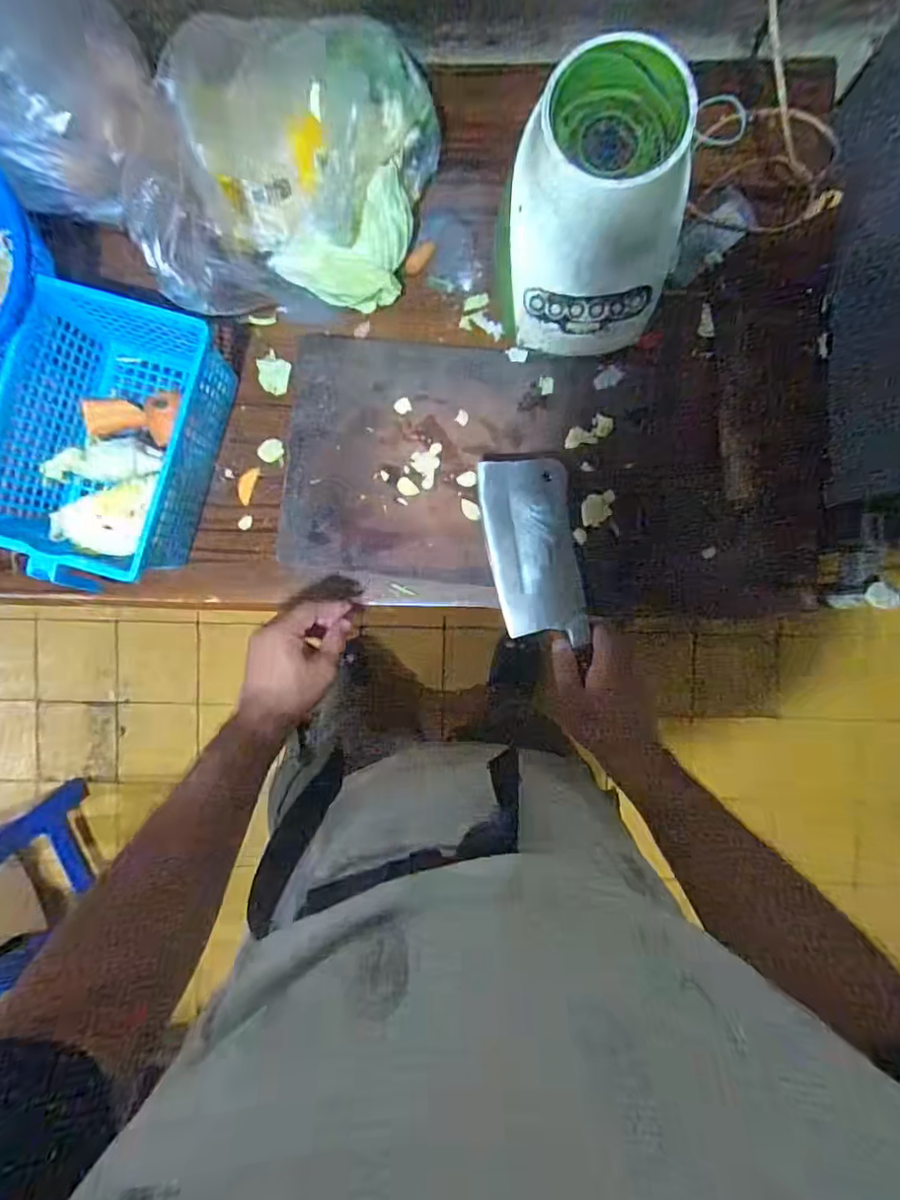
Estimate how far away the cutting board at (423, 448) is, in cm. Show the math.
Edge pixels: (284, 455), (633, 455)
Physical span: about 36.3 cm
Span in the image = 633 - 284 = 349 px
Focal length: about 560 px
Depth = focal length * physical span / span in the image = 560 * 36.3 / 349 = 58.2 cm
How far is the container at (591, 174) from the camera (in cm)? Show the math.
Edge pixels: (625, 31), (571, 356)
Physical span: about 29.0 cm
Span in the image = sqrt((625 - 571)^2 + (356 - 31)^2) = 329 px
Depth = focal length * physical span / span in the image = 560 * 29.0 / 329 = 49.4 cm
